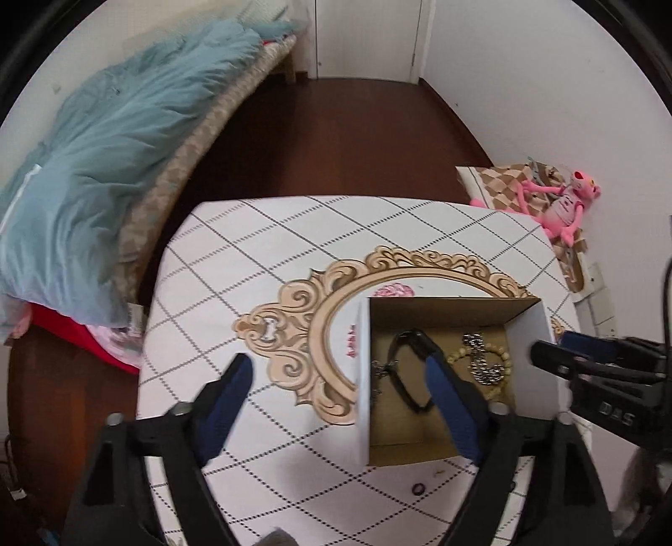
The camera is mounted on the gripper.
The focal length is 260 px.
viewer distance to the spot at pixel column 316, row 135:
116.2 centimeters
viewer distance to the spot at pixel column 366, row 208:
32.1 centimeters
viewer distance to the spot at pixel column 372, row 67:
155.8 centimeters
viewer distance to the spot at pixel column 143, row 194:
33.2 centimeters
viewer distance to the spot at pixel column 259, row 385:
22.2 centimeters
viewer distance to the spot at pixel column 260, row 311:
25.6 centimeters
